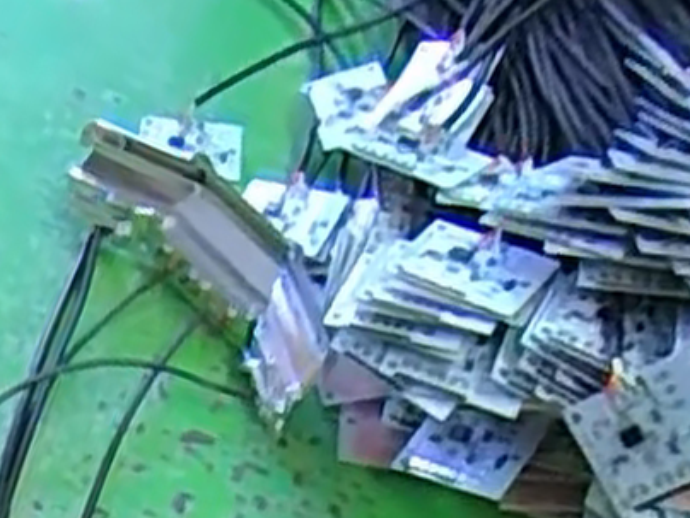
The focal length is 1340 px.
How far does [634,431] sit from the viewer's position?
282mm

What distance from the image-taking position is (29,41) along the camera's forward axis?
1.448 ft

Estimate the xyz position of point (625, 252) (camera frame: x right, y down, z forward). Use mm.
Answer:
(59, -1, 292)

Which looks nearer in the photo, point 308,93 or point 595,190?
point 595,190

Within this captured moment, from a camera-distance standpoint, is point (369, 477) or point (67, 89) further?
point (67, 89)

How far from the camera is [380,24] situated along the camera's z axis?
43.6cm

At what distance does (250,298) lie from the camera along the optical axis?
1.164ft

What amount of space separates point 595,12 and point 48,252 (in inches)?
6.97

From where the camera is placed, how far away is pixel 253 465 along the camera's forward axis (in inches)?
13.34

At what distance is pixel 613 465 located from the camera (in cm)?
28.6

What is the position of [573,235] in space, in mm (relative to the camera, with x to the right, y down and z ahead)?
(49, -5, 297)

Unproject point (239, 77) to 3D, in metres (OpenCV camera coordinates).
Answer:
(-0.033, -0.056, 0.417)

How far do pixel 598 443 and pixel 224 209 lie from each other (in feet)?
0.41

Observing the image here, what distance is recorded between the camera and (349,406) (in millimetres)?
351

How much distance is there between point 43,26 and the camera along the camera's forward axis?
1.470 feet

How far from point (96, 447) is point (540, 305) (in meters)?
0.12

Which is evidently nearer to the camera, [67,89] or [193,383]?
[193,383]

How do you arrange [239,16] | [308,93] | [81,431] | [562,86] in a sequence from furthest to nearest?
[239,16], [308,93], [562,86], [81,431]

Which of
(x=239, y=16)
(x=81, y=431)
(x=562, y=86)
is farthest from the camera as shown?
(x=239, y=16)

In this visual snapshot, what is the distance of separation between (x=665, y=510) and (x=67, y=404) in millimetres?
147

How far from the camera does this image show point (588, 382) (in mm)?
287

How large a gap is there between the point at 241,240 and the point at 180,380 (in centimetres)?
4.1

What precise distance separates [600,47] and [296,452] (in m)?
0.14
